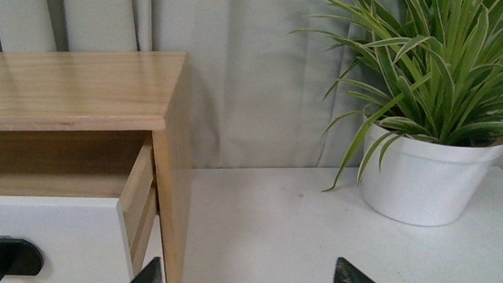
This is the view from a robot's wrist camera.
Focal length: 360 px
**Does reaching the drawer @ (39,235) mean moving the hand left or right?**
left

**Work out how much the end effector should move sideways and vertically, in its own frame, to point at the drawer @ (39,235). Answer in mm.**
111 mm to the left, then 65 mm down

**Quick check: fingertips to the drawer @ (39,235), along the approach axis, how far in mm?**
96 mm

